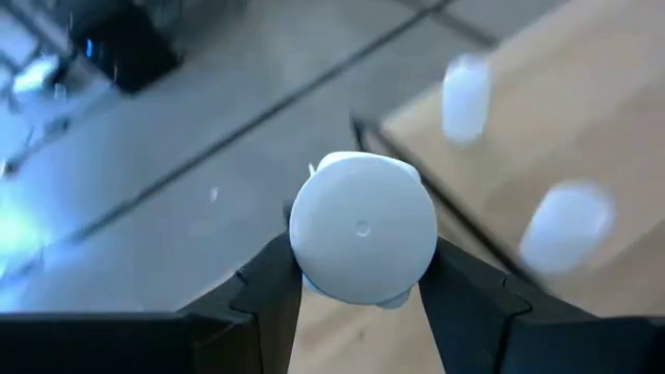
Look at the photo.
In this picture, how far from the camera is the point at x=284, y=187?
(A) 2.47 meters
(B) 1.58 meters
B
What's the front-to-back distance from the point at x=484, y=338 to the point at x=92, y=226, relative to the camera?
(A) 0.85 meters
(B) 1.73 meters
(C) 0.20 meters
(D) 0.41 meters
B
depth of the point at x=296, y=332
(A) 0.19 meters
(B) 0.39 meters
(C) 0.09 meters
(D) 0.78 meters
B
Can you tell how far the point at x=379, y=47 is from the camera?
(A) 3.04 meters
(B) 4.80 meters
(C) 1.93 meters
C
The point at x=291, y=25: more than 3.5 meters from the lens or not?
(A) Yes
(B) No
B
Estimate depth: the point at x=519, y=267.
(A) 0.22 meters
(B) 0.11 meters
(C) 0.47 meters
A
